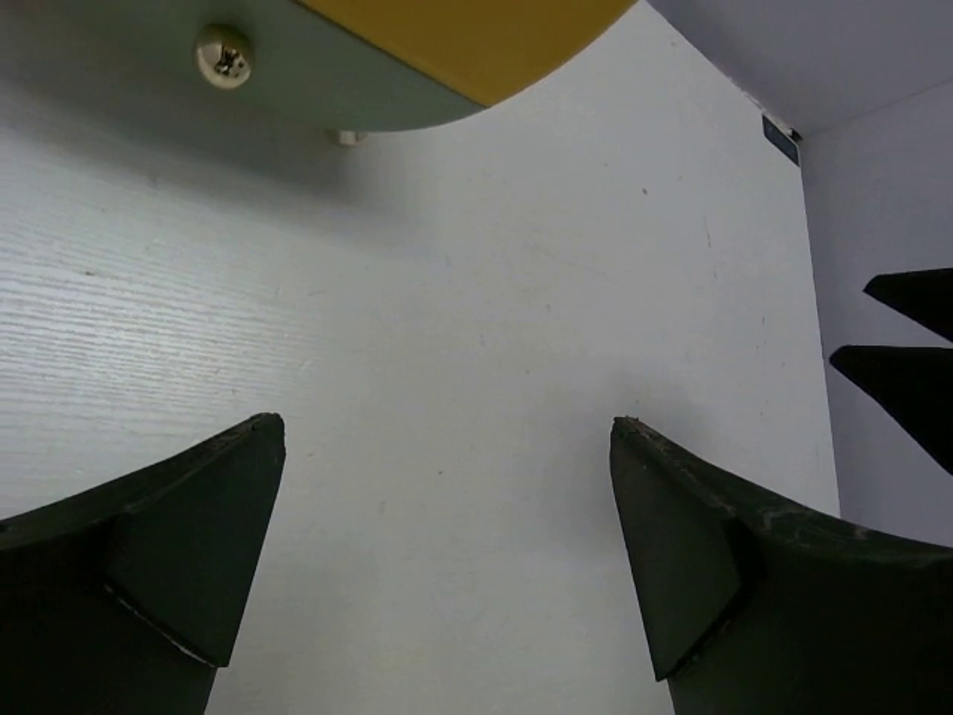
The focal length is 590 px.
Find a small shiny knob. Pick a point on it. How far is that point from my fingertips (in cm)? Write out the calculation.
Where the fingertips would meet: pixel (444, 429), depth ~ 14.9 cm
Small shiny knob: pixel (224, 51), depth ~ 22.1 cm
Forward = object depth - fingertip depth = 22.1 - 14.9 = 7.2 cm
Right of the fingertips ~ -8.7 cm
Down from the fingertips ~ -13.6 cm
Distance = sqrt(forward**2 + right**2 + down**2) = sqrt(7.2**2 + (-8.7)**2 + (-13.6)**2) = 17.7 cm
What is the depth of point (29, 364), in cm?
22.3
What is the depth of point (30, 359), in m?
0.22
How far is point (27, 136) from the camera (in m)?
0.23
